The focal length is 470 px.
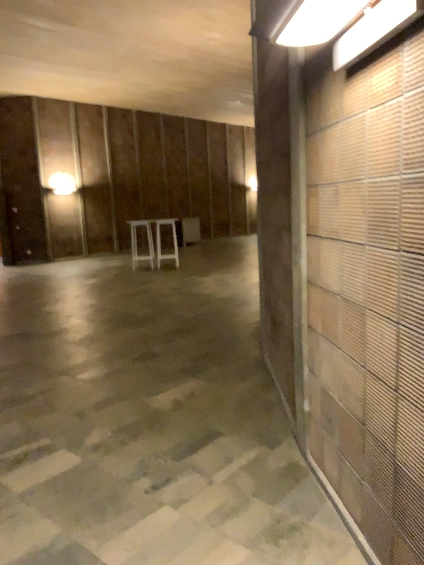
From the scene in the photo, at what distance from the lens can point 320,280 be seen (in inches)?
93.5

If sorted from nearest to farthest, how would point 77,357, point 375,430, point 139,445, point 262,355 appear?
point 375,430
point 139,445
point 262,355
point 77,357

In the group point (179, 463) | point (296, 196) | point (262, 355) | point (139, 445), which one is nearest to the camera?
point (296, 196)

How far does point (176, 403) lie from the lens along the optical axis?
3.63 metres

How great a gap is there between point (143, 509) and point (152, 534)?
0.19m

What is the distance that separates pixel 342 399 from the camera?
2166mm

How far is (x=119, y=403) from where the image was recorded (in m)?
3.68

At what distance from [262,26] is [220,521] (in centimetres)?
216

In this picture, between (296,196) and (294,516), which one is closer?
(294,516)

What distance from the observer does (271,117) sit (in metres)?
3.68

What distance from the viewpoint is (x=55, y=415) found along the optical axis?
3.54 meters

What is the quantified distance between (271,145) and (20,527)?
3.04m

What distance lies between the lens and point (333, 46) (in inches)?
72.7

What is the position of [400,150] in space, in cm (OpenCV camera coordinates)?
(61, -43, 154)

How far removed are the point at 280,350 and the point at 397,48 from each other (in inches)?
91.5

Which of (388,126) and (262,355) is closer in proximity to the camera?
(388,126)

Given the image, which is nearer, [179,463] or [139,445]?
[179,463]

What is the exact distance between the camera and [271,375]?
405 centimetres

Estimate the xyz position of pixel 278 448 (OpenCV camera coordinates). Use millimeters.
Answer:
(404, 1033, 2914)

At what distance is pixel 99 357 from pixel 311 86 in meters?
3.43

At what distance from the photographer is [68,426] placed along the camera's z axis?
335cm

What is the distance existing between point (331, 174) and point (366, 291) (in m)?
0.60

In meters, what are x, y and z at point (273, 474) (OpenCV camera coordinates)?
(0.34, 1.08, 2.63)
